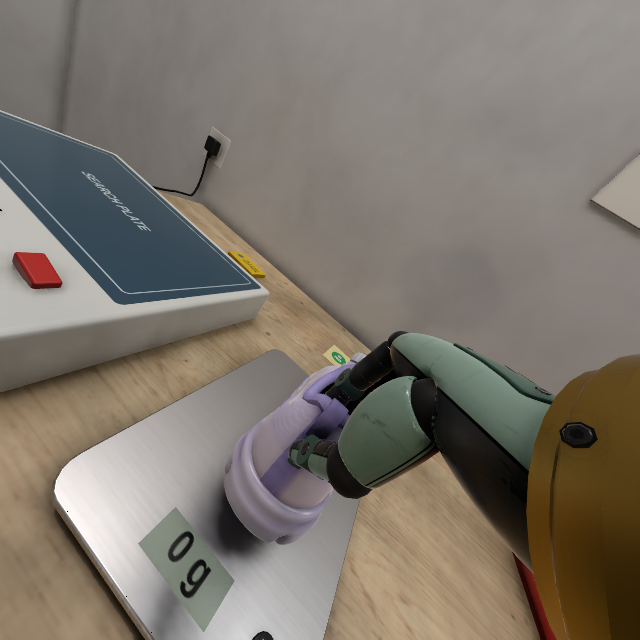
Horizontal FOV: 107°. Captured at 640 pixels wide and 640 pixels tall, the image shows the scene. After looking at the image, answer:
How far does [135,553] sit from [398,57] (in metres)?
0.811

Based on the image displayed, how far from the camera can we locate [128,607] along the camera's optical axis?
12.3 cm

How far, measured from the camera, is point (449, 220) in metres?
0.509

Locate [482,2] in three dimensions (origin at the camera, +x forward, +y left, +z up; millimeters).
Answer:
(426, -294, 574)

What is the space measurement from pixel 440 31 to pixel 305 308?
1.997ft

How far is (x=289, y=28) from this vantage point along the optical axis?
1.827 feet

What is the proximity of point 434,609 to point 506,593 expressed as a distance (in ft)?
0.472

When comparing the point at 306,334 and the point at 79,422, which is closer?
the point at 79,422

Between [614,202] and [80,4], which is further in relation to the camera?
[80,4]

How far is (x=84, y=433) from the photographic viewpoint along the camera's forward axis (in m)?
0.177

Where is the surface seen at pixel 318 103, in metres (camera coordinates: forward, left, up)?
(0.564, 0.004, 0.518)

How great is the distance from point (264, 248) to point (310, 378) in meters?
0.526

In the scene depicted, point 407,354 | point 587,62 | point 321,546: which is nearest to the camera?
point 407,354

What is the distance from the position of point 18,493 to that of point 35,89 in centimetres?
144.7

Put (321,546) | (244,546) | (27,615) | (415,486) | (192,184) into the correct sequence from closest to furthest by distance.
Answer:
(27,615) < (244,546) < (321,546) < (415,486) < (192,184)

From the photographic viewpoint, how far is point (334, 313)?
2.140 ft

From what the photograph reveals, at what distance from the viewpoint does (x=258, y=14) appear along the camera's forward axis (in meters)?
0.577

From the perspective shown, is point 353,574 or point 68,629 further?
point 353,574

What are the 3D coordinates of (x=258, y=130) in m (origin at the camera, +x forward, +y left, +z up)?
(0.635, 0.166, 0.511)

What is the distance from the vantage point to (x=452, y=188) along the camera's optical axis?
0.496m

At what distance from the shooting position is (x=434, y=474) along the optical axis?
382 millimetres

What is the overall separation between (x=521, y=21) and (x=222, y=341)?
0.743 m

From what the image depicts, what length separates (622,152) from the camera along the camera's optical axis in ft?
1.301
